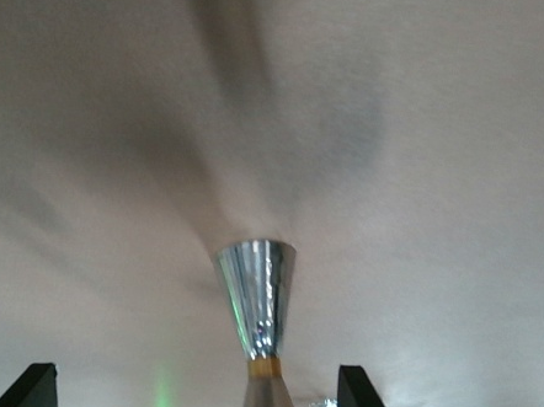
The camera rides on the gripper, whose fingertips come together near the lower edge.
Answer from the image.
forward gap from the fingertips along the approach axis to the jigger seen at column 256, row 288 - 2 inches
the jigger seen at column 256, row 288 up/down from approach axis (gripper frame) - up by 1 inch
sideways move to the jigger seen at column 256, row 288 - right by 1 inch
